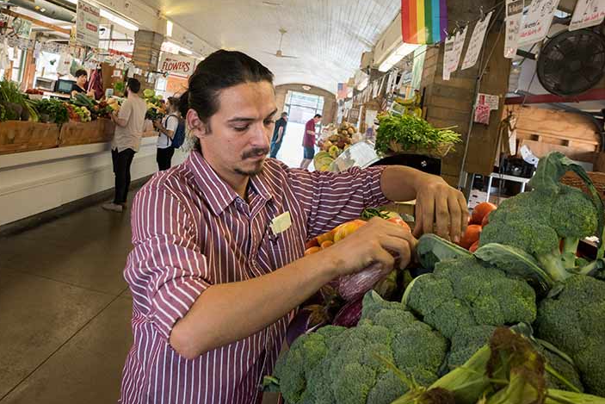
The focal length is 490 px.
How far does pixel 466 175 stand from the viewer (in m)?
5.30

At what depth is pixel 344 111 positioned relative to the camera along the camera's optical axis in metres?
16.7

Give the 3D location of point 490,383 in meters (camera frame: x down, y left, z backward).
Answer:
(0.21, -0.21, -0.55)

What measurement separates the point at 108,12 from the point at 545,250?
11724mm

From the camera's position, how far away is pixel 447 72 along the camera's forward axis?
13.7 ft

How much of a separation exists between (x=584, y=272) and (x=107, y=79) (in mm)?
12605

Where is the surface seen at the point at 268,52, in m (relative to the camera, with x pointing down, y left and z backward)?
(-5.94, 1.33, -19.36)

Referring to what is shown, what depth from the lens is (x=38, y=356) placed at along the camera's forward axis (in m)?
2.97

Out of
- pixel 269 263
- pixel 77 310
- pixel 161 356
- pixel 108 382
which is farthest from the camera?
pixel 77 310

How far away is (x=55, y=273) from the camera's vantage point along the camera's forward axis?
422cm

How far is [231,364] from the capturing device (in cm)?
124

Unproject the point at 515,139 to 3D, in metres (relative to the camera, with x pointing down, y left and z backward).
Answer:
(-1.14, -3.94, -8.96)

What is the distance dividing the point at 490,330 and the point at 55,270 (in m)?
4.33

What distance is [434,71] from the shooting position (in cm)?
513

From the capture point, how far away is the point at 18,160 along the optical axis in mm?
4978

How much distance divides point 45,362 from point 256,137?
2414 millimetres

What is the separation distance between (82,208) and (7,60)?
490cm

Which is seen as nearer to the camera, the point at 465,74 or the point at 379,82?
the point at 465,74

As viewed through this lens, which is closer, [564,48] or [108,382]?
[108,382]

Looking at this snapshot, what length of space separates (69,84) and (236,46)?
27.4ft

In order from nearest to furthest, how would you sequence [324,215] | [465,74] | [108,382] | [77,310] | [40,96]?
[324,215], [108,382], [77,310], [465,74], [40,96]

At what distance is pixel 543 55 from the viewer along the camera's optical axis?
4182 mm

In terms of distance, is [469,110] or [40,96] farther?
[40,96]
